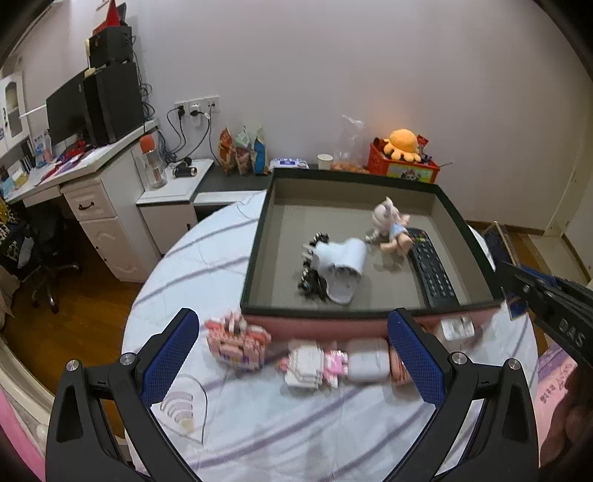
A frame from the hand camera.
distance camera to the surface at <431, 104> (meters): 0.876
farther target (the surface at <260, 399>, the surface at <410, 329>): surface at <260, 399>
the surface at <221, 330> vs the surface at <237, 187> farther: surface at <237, 187>
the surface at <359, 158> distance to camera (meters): 1.072
